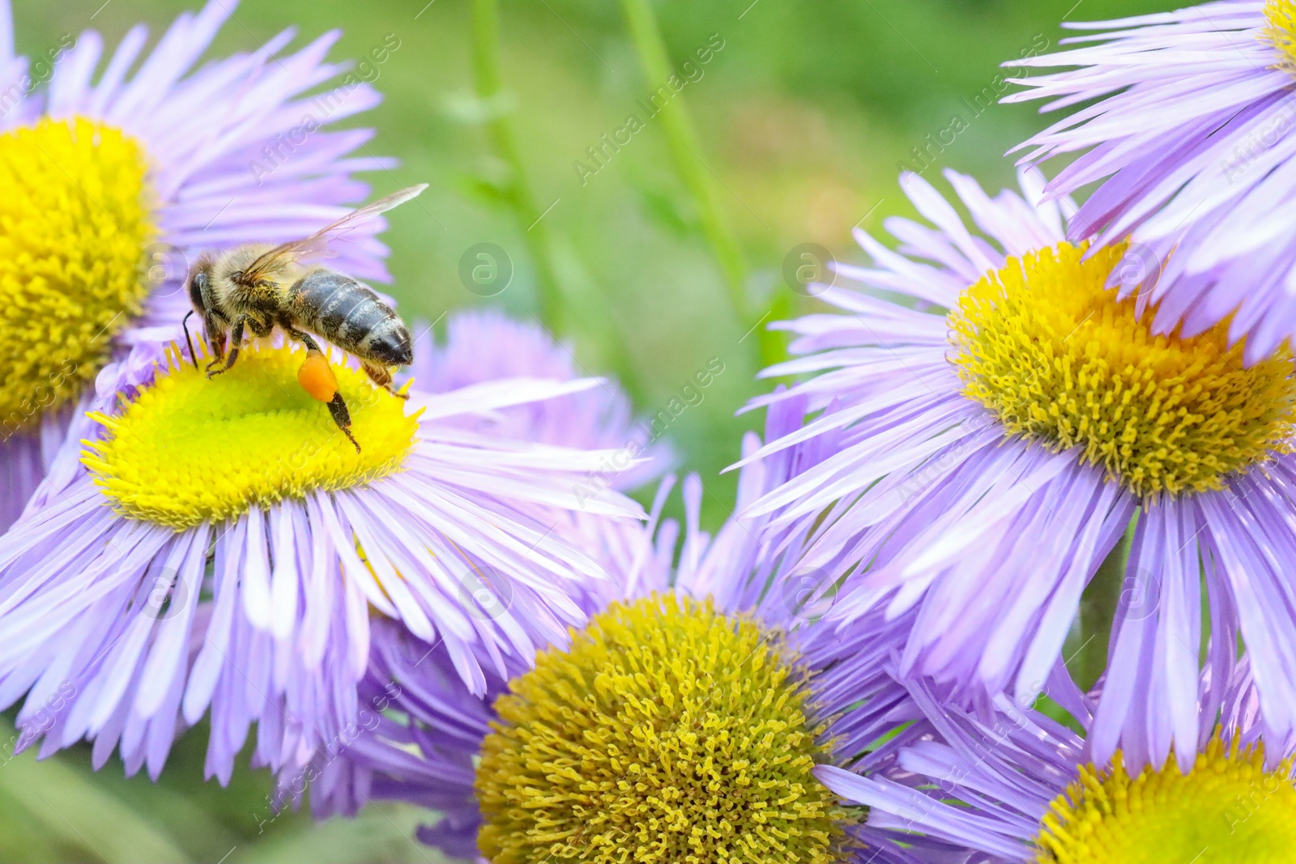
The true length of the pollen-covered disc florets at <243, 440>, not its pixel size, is 1.7 centimeters.
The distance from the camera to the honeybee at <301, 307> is 9.7 centimeters.
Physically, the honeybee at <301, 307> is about 1.3 centimeters in length.
